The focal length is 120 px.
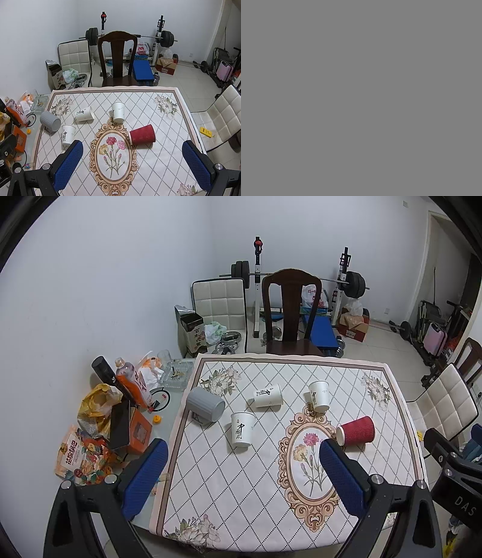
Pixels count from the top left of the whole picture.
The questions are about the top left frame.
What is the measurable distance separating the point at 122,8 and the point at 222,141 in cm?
243.8

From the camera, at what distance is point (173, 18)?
181.7 cm

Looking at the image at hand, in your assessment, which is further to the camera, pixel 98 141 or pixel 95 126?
pixel 95 126

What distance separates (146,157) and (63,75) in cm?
118.2

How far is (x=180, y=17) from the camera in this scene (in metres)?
1.777

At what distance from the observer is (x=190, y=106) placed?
1.626 m

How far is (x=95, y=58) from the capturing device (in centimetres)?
248.3

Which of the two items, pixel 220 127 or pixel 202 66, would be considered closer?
pixel 220 127

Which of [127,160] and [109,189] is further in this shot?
[127,160]

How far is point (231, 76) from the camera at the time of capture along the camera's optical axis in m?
1.807

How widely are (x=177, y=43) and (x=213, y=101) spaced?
1466 mm

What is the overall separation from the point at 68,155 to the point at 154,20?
2474mm

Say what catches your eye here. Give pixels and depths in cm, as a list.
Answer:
- red cup (142, 134): 48.1 cm
- white cup (68, 135): 48.9 cm
- white padded chair (227, 115): 73.7 cm
- grey mug (50, 121): 51.7 cm

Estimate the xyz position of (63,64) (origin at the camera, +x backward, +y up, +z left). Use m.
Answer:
(-1.361, 0.439, 0.745)

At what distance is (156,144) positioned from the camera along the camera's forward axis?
0.517 m

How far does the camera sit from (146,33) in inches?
82.25

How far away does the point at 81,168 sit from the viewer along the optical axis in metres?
0.435

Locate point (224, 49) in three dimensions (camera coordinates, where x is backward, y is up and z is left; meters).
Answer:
(-2.062, 1.395, -2.728)
